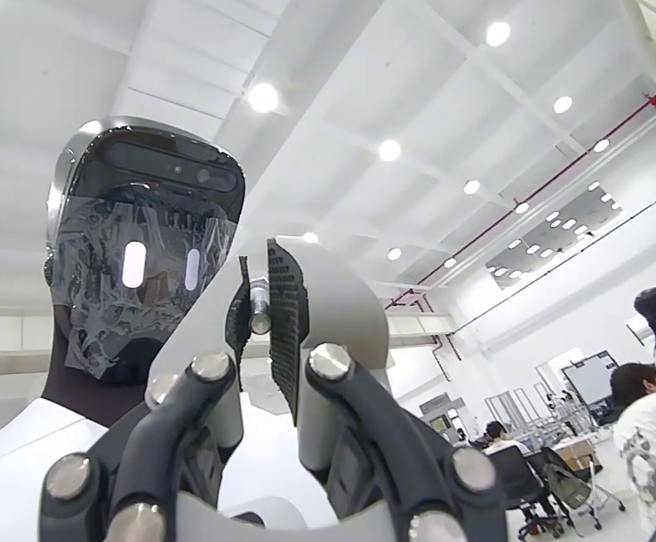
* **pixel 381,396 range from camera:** 0.08 meters
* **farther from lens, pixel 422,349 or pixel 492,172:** pixel 422,349
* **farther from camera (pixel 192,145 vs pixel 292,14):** pixel 292,14
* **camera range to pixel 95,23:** 2.29 meters
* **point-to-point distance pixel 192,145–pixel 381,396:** 0.30 meters
